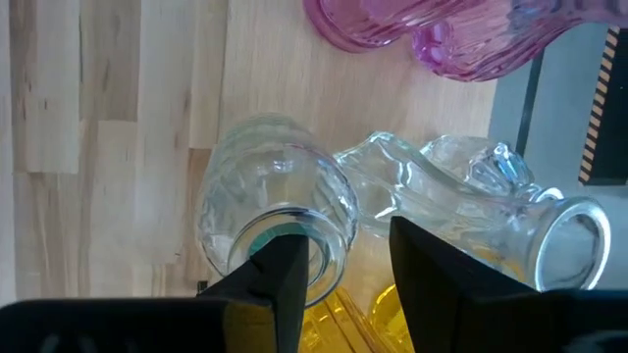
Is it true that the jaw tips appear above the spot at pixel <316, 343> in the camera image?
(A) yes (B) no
A
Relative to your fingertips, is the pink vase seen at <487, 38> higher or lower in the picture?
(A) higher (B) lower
A
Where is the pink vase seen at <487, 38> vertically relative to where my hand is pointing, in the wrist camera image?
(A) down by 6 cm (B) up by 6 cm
B
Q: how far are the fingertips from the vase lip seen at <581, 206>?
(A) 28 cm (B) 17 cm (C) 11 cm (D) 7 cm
D
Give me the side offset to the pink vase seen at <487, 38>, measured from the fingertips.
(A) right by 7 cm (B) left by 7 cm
A
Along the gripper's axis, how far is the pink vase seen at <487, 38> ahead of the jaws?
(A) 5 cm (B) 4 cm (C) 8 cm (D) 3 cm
C
